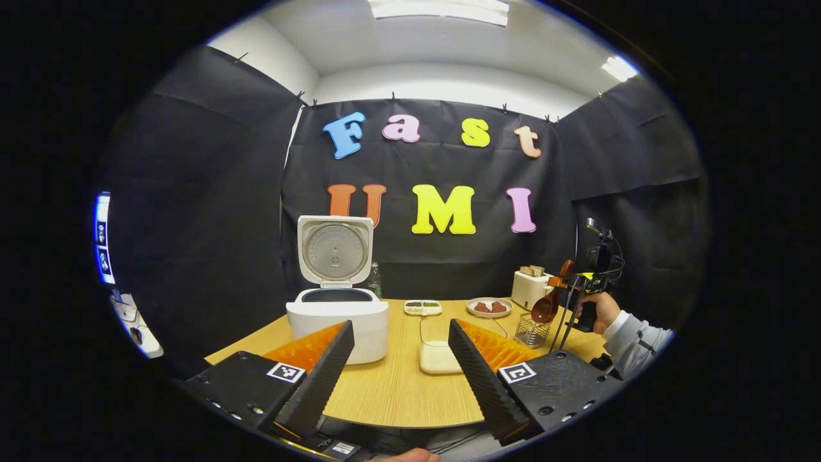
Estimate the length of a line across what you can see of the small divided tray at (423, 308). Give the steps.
Actual size ≈ 14.8 cm
Opposite edges: (403, 308), (442, 308)
Size in pixels = 442 − 403 = 39 px
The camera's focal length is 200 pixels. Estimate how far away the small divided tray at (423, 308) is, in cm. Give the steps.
Distance from the camera = focal length × actual size ÷ size in pixels = 200 × 14.8 ÷ 39 = 75.9 cm
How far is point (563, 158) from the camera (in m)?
0.906
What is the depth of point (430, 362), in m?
0.352
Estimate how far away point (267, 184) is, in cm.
81.5
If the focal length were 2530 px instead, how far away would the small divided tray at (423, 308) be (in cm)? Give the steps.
Distance from the camera = focal length × actual size ÷ size in pixels = 2530 × 14.8 ÷ 39 = 960.1 cm
